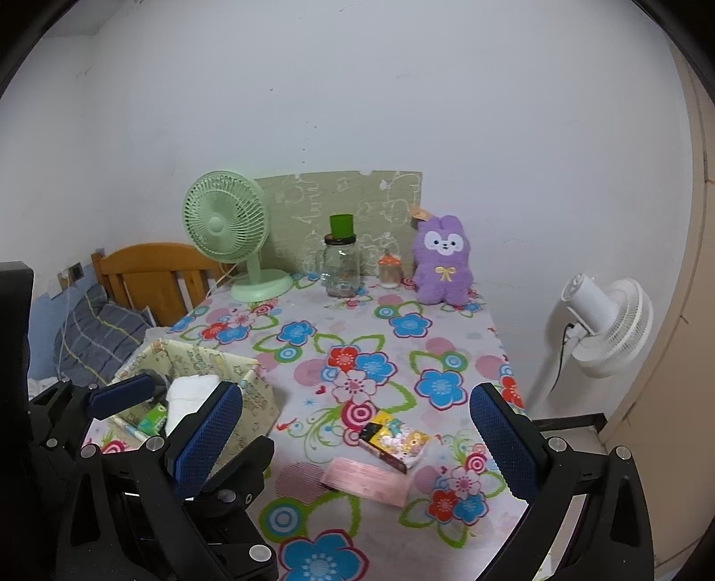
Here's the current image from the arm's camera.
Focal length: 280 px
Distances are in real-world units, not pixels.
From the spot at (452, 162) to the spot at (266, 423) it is 66 cm.
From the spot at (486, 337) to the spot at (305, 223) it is 53 cm.
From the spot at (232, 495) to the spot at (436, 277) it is 56 cm.
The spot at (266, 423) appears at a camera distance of 31 cm.
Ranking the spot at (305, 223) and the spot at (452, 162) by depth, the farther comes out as the spot at (305, 223).
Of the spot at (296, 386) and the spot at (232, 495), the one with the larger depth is the spot at (296, 386).
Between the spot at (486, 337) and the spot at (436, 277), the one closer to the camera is the spot at (486, 337).
